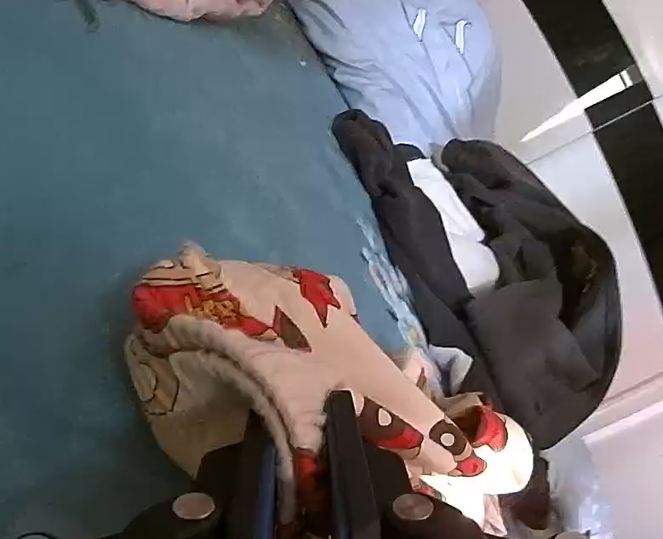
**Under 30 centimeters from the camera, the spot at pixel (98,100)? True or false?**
true

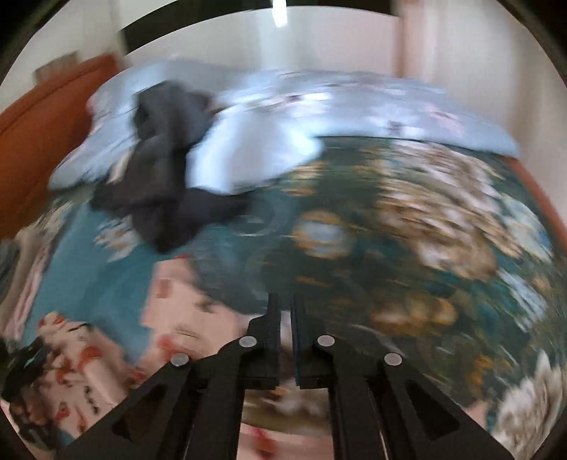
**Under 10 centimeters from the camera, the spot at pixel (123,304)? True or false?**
false

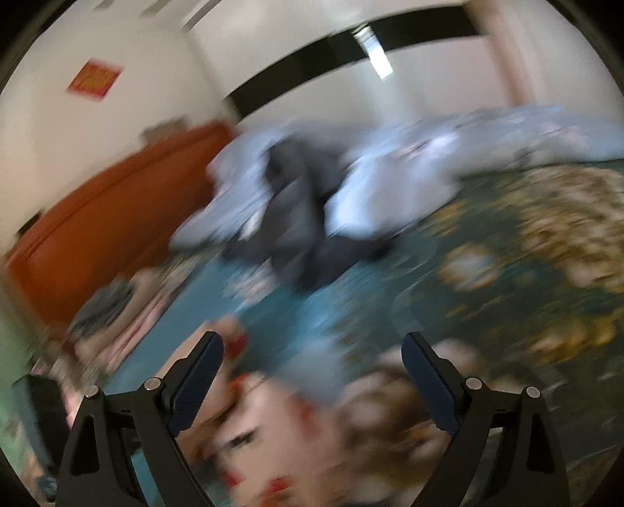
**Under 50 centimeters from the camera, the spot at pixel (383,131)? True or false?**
false

